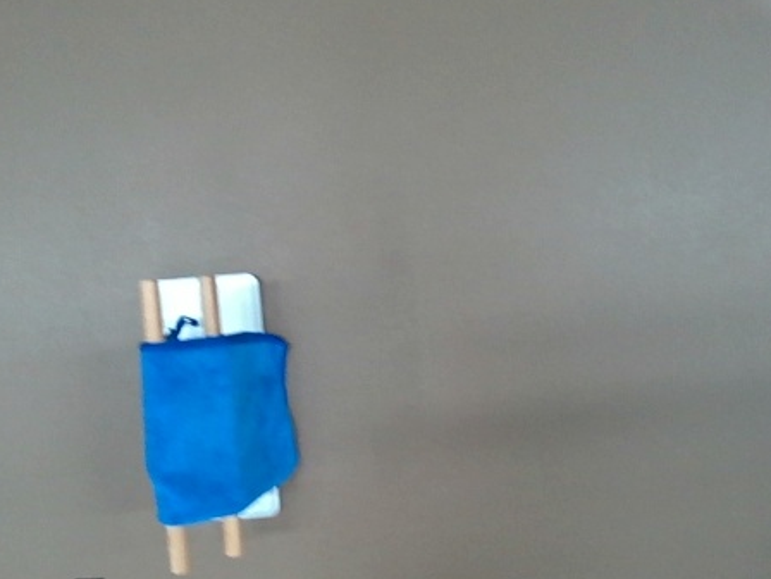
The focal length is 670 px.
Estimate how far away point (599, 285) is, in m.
0.655
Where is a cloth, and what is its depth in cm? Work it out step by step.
Pixel: (217, 421)
Edges: (209, 338), (228, 516)
Size in pixels = sqrt((228 - 209)^2 + (516 - 338)^2) = 179 px
Physical size ≈ 14.9 cm
Distance = focal length * physical size / size in pixels = 670 * 14.9 / 179 = 55.8 cm
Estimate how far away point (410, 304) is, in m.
0.653
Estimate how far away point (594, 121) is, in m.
0.638
